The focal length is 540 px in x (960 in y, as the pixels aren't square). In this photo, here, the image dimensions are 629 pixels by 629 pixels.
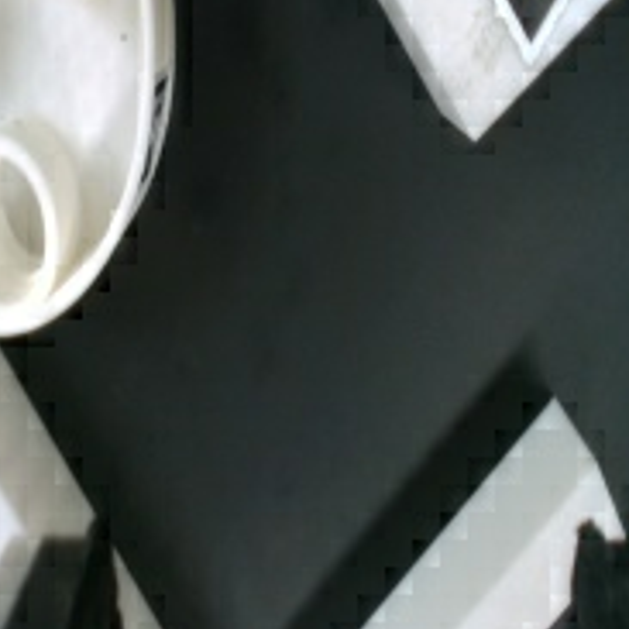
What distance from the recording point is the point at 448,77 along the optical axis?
0.481 ft

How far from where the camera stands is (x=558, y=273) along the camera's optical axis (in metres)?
0.197

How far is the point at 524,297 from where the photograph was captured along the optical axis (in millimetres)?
198

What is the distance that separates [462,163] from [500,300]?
0.107ft

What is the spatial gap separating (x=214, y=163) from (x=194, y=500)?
0.073 meters

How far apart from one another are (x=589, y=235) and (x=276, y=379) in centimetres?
11.6

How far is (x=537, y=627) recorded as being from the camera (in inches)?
7.40

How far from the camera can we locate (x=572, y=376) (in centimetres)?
20.5

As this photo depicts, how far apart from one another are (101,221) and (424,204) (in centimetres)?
10.8

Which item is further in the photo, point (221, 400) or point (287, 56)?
point (221, 400)

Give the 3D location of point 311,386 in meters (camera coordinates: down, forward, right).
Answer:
(0.015, 0.201, -0.001)

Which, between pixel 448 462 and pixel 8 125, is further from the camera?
pixel 448 462

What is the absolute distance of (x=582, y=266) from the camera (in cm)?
19.7

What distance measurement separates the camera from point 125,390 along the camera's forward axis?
0.198m

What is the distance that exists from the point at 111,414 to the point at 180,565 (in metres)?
0.043

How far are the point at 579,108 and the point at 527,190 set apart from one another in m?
0.023

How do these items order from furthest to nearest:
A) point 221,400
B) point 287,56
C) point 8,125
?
point 221,400 → point 287,56 → point 8,125

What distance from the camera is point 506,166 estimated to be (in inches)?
7.43

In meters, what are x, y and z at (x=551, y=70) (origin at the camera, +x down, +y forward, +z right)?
(-0.046, 0.184, 0.080)

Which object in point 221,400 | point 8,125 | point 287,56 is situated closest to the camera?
point 8,125

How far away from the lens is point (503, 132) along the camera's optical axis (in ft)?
0.612

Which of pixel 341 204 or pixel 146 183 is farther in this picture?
pixel 341 204

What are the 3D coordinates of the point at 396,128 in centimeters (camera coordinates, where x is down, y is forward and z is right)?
(-3.6, 18.5, 2.8)
